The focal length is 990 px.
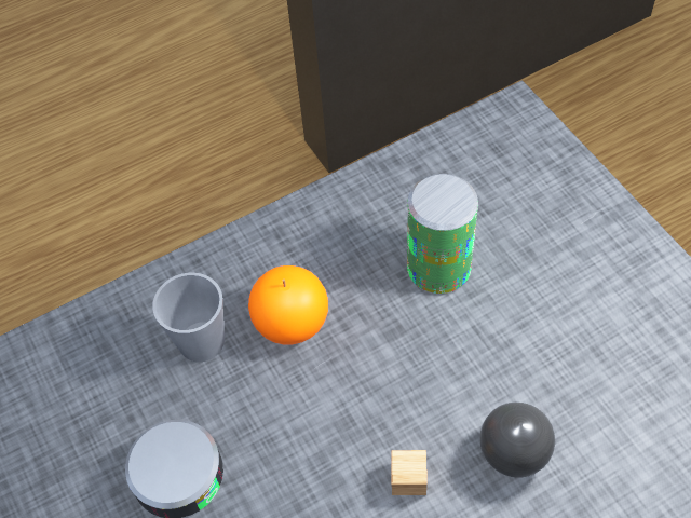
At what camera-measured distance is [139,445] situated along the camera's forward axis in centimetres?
89.9

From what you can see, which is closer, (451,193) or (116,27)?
(451,193)

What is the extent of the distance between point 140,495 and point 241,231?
0.315 meters

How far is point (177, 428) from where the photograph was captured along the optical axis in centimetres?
90.6

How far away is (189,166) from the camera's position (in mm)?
2204

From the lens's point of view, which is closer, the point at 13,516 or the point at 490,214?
the point at 13,516

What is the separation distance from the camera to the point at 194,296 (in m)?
0.971

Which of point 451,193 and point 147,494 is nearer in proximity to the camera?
point 147,494

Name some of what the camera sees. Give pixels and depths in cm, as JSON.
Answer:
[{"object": "block", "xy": [408, 472], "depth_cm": 87.7}, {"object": "can", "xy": [441, 232], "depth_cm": 91.6}, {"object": "ball", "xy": [517, 439], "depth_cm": 85.5}, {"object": "cup", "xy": [191, 311], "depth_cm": 98.7}]

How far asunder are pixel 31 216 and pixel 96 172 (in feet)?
0.565

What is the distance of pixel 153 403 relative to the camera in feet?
3.151

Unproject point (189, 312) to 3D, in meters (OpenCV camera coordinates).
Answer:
(-0.156, 0.053, 0.987)

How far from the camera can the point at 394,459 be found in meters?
0.884

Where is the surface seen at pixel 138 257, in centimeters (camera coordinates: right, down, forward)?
(-43.4, -0.3, 207.7)

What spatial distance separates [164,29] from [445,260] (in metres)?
1.685

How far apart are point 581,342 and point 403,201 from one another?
0.247 metres

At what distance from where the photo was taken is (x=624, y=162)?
2.153 m

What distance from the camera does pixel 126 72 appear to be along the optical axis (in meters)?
2.371
